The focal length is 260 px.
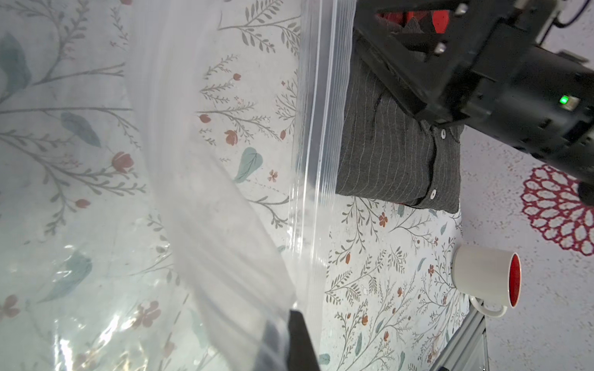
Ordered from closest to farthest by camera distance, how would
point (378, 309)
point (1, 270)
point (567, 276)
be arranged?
1. point (1, 270)
2. point (378, 309)
3. point (567, 276)

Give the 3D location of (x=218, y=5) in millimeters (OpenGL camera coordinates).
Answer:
(-59, 127, -191)

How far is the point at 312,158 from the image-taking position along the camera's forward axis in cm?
24.3

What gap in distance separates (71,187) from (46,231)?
0.94 inches

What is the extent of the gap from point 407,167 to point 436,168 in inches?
2.80

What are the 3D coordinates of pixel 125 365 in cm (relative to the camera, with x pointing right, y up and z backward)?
(-10.5, -10.3, -15.9)

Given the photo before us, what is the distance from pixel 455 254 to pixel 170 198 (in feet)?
1.66

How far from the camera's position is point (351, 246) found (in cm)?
28.9

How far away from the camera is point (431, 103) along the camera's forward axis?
15.6 cm

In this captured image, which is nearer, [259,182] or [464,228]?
[259,182]

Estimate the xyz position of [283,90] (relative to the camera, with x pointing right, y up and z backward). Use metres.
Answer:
(-0.013, 0.079, -0.227)

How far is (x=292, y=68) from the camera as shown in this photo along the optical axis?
0.765ft

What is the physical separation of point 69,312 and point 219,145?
0.13 m

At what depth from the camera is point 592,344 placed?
1.582ft

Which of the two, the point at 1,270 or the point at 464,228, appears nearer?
the point at 1,270

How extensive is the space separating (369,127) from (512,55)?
0.419 feet

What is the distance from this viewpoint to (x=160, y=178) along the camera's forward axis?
0.551 ft

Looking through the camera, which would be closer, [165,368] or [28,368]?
[28,368]

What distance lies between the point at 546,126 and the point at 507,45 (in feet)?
0.17

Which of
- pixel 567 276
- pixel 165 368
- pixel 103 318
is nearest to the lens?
pixel 103 318

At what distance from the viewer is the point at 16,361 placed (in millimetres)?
130

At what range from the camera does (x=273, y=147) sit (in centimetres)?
22.1

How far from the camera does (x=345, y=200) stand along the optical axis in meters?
0.28
